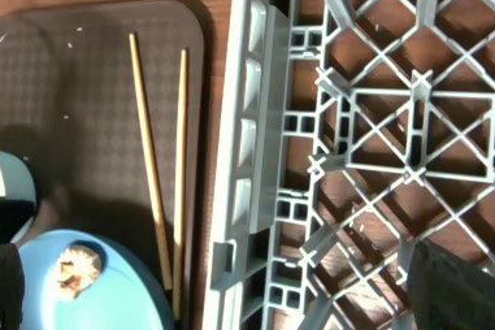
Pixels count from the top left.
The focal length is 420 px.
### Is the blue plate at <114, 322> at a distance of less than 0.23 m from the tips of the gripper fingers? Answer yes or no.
No.

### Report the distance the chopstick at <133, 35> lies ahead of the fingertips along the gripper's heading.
Around 0.329 m.

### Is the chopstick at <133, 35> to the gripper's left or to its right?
Left.

